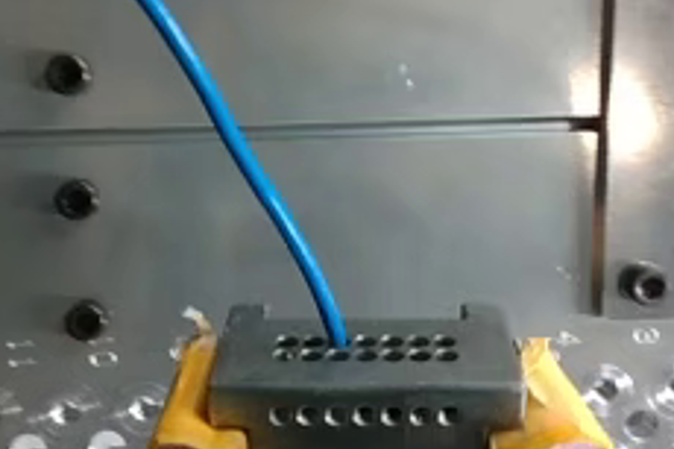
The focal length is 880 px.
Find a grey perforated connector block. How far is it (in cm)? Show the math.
Position in the image: (400, 397)
Edges: (212, 382), (520, 382)
Size in the image = 520 - 212 = 308 px
Actual size ≈ 4.0 cm
Depth = focal length * actual size / size in the image = 880 * 4.0 / 308 = 11.4 cm
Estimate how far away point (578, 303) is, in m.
0.227
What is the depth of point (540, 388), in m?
0.121
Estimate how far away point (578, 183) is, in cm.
22.2
